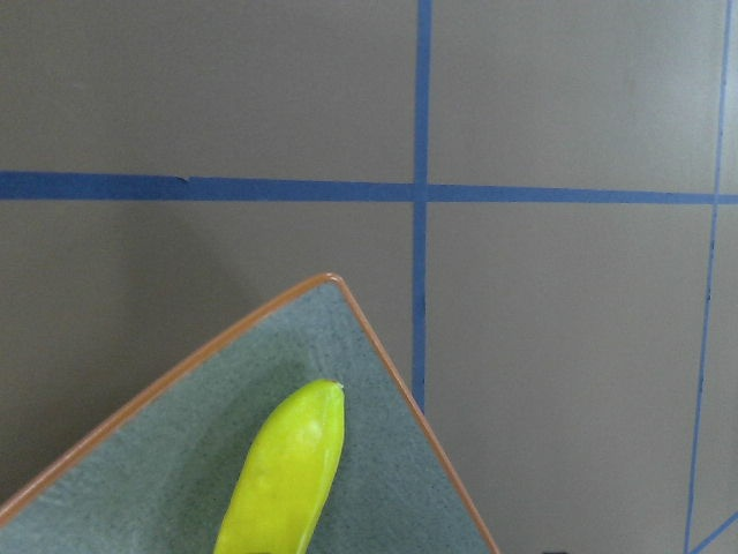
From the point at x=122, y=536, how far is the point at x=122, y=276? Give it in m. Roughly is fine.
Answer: Roughly 0.10 meters.
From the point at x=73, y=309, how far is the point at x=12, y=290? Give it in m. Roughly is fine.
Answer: Roughly 0.02 meters.
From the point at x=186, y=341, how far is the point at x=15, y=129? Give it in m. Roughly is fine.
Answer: Roughly 0.10 meters.
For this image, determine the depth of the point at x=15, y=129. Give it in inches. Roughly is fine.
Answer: Roughly 8 inches.
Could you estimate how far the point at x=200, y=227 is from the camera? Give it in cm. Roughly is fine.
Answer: Roughly 24 centimeters.
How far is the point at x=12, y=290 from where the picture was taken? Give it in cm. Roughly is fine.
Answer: Roughly 20 centimeters.
